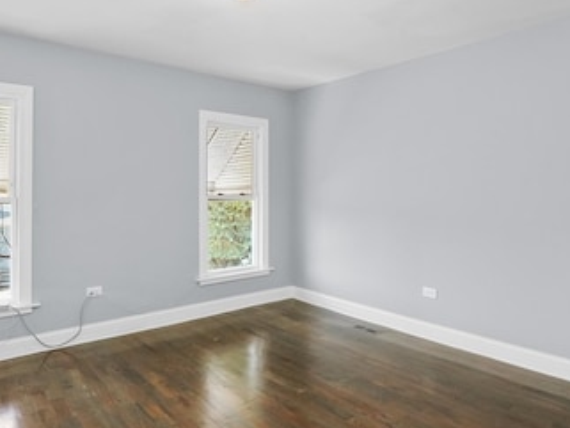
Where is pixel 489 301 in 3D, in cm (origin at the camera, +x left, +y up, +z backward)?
(-172, -72, -393)

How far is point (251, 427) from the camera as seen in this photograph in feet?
9.16

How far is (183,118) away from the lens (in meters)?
4.78

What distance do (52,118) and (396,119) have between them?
10.6 feet

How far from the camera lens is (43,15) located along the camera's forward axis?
3.26 m

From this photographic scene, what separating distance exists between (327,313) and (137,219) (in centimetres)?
231

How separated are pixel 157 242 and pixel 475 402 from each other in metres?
3.13

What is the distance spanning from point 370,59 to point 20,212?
3.45 m

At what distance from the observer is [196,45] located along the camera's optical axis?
3978 mm

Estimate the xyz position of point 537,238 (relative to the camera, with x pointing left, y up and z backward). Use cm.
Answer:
(-197, -18, -361)

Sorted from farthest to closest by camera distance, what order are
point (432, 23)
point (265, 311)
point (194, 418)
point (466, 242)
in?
point (265, 311)
point (466, 242)
point (432, 23)
point (194, 418)

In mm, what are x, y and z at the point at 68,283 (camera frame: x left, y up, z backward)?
(1921, -595, -4078)

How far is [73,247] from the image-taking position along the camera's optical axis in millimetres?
4098

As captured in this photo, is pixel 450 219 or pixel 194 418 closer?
pixel 194 418

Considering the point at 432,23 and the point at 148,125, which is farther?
the point at 148,125

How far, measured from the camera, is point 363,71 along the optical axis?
15.9 ft

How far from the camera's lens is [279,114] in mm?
5655

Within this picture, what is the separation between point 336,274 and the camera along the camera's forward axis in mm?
5307

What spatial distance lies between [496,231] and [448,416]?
1628 millimetres

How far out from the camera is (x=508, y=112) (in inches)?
146

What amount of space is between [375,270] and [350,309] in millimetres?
563

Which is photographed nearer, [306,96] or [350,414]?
[350,414]

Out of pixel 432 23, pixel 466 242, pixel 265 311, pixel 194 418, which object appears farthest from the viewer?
pixel 265 311
